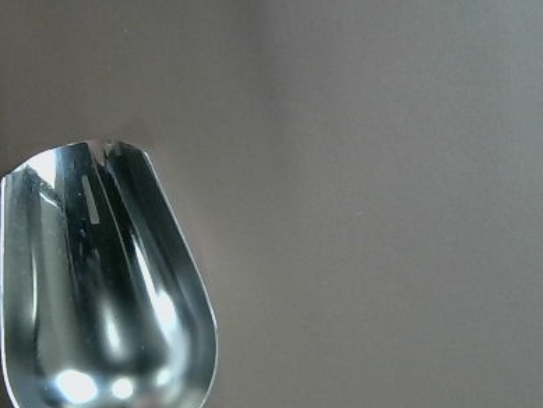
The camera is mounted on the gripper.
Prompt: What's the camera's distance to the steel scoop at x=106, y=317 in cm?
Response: Looks like 30.0 centimetres.

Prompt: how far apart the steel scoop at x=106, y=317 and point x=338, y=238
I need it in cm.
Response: ~12.5 centimetres

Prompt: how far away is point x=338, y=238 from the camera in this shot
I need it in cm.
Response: It's 34.0 centimetres away.

